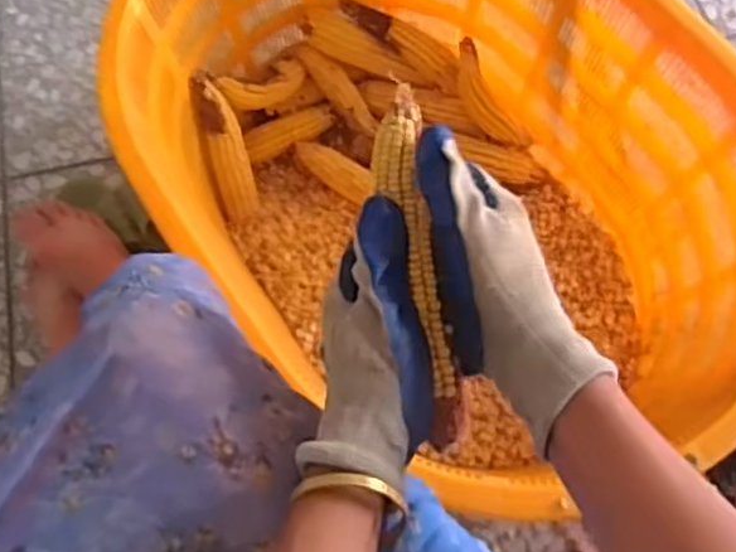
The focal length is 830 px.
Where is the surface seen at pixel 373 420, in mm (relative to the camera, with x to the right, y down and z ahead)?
(3, 68, 419)

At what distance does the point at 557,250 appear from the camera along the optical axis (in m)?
0.953

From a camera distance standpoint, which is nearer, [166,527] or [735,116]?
[166,527]

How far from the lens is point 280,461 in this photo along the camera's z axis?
449 mm

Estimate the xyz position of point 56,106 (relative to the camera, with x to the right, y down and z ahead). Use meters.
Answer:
(-0.404, -0.222, 1.045)

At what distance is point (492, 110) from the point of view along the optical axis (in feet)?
3.217

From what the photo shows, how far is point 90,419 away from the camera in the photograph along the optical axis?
1.478ft

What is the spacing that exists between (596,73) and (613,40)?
0.048 m

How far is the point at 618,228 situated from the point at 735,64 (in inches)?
11.09

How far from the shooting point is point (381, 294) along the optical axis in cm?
43.3

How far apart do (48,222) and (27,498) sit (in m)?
0.514

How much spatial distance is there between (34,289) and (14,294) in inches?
1.85

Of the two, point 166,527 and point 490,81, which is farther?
point 490,81

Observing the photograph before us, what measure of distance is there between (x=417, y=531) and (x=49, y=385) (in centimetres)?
21.3

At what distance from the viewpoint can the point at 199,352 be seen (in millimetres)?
461

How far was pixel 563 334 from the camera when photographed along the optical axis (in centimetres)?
40.8

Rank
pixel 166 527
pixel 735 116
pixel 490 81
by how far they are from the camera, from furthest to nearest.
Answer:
pixel 490 81 > pixel 735 116 > pixel 166 527

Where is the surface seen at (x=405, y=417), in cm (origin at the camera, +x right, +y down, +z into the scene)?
(1.9, 6.8, 42.8)

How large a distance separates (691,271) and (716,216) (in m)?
0.075

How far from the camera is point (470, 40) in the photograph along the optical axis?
942mm

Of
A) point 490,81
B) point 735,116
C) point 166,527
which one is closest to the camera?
point 166,527

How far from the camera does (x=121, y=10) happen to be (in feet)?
2.289
